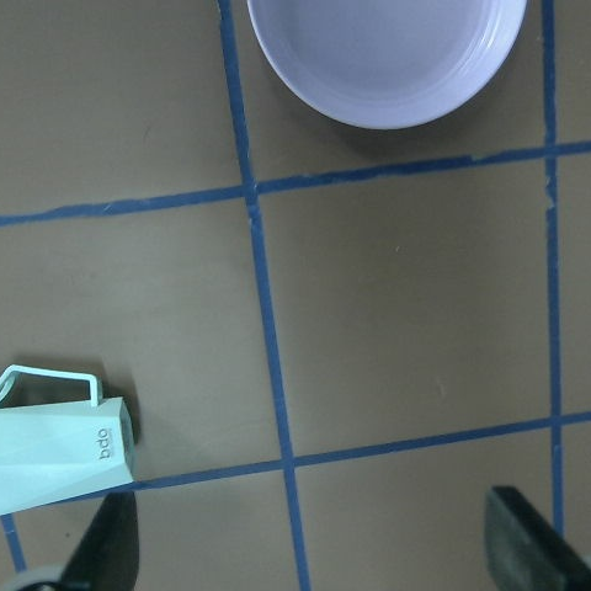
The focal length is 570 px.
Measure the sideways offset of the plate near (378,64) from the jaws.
right by 65 mm
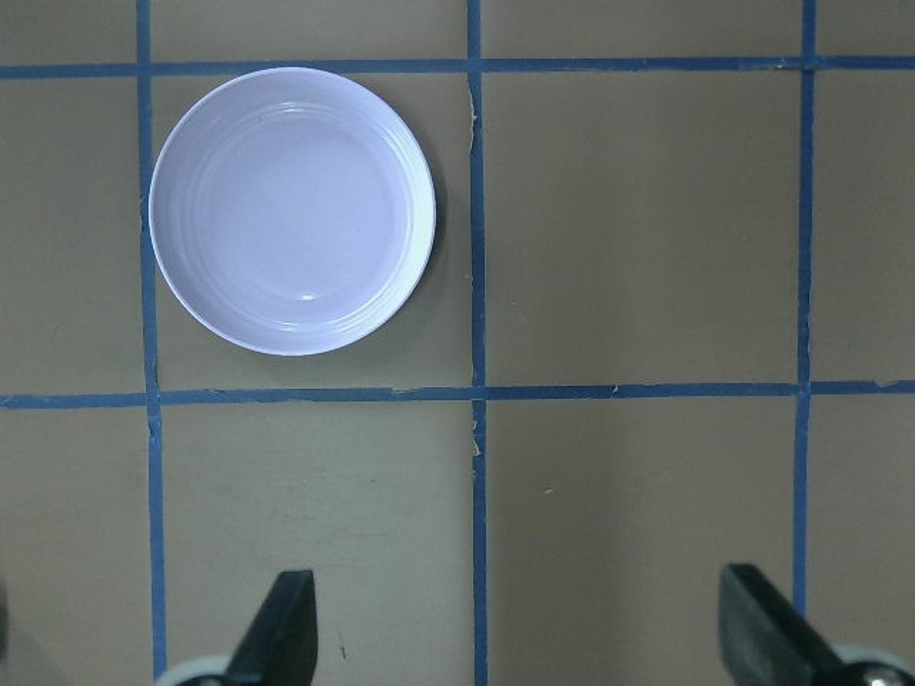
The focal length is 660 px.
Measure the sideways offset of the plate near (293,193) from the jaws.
left by 139 mm
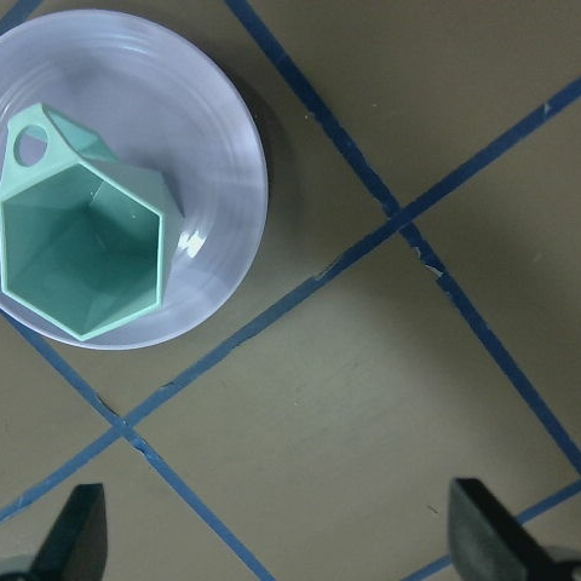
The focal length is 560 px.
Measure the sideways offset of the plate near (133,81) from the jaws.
left by 71 mm
